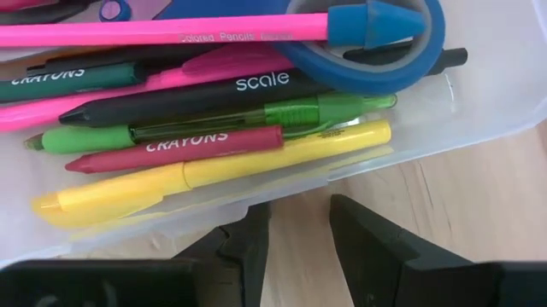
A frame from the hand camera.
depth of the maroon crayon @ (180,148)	96 mm
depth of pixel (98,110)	87 mm
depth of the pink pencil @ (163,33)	77 mm
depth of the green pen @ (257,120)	96 mm
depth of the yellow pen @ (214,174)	98 mm
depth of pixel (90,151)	96 mm
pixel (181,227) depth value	110 mm
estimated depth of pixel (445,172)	106 mm
